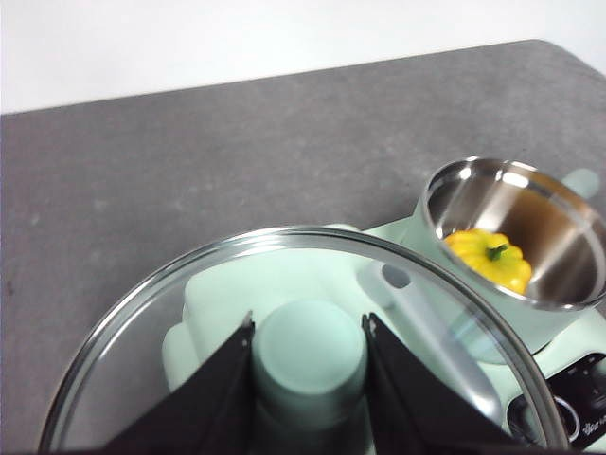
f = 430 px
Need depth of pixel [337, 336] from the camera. 4.3 inches
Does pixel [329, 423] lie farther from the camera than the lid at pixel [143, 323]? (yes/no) no
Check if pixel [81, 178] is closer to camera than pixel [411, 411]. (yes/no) no
